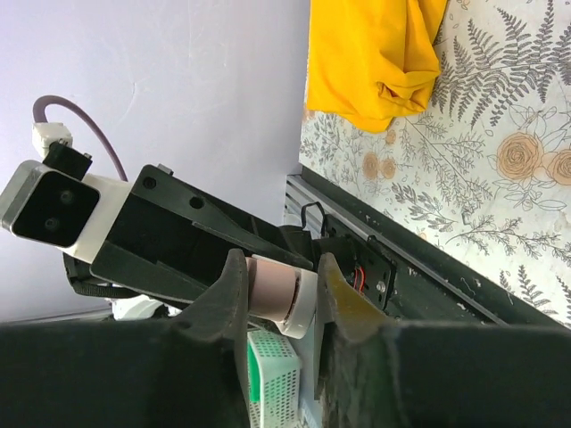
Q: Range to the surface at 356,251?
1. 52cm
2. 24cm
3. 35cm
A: 1. 52cm
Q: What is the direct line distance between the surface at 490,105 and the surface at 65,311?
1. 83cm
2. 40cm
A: 1. 83cm
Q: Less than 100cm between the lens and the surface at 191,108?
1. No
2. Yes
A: 2. Yes
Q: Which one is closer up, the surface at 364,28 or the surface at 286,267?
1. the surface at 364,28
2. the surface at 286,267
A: 2. the surface at 286,267
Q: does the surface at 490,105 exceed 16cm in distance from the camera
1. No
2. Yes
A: 2. Yes
